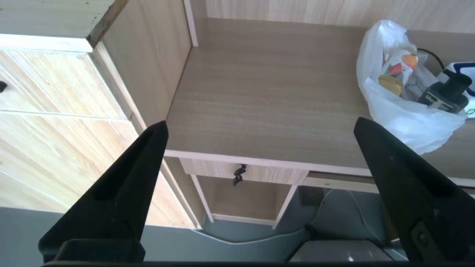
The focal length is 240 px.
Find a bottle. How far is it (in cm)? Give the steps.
Position in the image: (399, 66)
Opposite edges: (387, 60), (410, 73)
Span in the image = √((410 − 387)² + (73 − 60)²) = 26 px
Actual span ≈ 5.5 cm
Depth = focal length × actual span / span in the image = 240 × 5.5 / 26 = 50.8 cm
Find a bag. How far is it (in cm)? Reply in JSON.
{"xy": [423, 126], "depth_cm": 42.1}
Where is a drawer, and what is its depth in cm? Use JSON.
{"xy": [53, 80], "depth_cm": 31.7}
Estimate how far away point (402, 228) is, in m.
0.092
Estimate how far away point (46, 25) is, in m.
0.266
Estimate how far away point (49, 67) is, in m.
0.298
